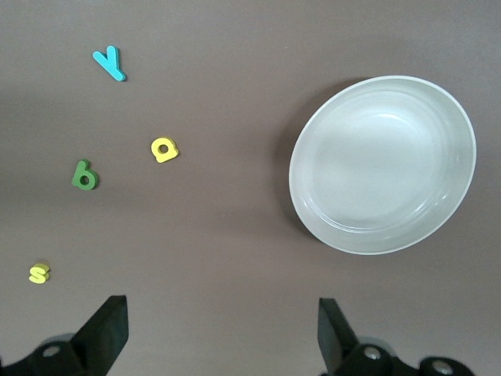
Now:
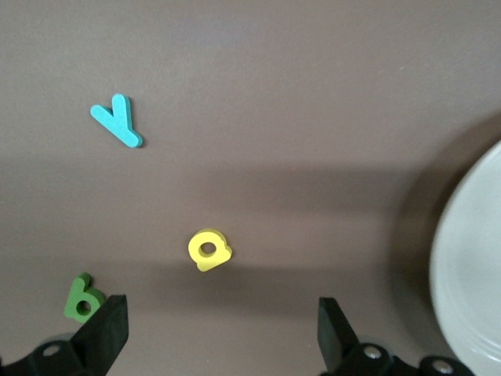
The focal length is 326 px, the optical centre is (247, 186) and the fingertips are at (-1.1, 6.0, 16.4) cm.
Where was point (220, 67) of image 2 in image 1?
[176, 35]
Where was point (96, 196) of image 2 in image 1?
[93, 111]
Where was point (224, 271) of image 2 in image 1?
[173, 163]
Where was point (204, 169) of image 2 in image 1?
[163, 98]
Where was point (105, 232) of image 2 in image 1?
[99, 134]
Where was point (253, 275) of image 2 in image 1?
[191, 168]
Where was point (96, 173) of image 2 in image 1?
[95, 95]
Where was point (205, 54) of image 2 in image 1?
[167, 26]
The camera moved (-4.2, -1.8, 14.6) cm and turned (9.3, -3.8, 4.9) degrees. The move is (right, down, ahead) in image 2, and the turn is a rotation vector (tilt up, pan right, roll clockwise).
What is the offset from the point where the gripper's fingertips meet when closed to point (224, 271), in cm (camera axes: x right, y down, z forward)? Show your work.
Same point in image 1: (173, 163)
Lens distortion: small
With the camera's turn undone = (173, 163) rotated by (-9.3, 3.8, -4.9) degrees = (196, 221)
Shift in y = 221 - 271 = -50 px
Pixels from centre = 221 - 186 = 35 px
Depth = (focal length * move down - pixels from centre * move ahead) / shift = (326 * (-1.8) - 35 * 14.6) / (-50) = (-586.8 - 511) / (-50) = -1097.8 / (-50) = 22.0 cm
Right of the camera = (x - centre x) * depth / focal length = (224 - 247) * 22.0 / 326 = -1.6 cm
Down from the camera = (y - centre y) * depth / focal length = (271 - 186) * 22.0 / 326 = 5.7 cm
Offset = (right, down, depth) - fingertips = (-1.6, 5.7, 22.0) - (-1.1, 6.0, 16.4) = (-0.5, -0.3, 5.6) cm
Between the fingers? no
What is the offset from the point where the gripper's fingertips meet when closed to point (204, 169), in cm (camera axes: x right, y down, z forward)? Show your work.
Same point in image 1: (163, 98)
Lens distortion: small
With the camera's turn undone = (163, 98) rotated by (-9.3, 3.8, -4.9) degrees = (183, 160)
Shift in x = 183 - 204 = -21 px
Pixels from centre = 183 - 247 = -64 px
Depth = (focal length * move right - pixels from centre * move ahead) / shift = (326 * (-4.2) - (-64) * 14.6) / (-21) = (-1369.2 - (-934.4)) / (-21) = -434.8 / (-21) = 20.7 cm
Right of the camera = (x - centre x) * depth / focal length = (204 - 247) * 20.7 / 326 = -2.7 cm
Down from the camera = (y - centre y) * depth / focal length = (169 - 186) * 20.7 / 326 = -1.1 cm
Offset = (right, down, depth) - fingertips = (-2.7, -1.1, 20.7) - (-1.1, 6.0, 16.4) = (-1.6, -7.1, 4.3) cm
Between the fingers? no
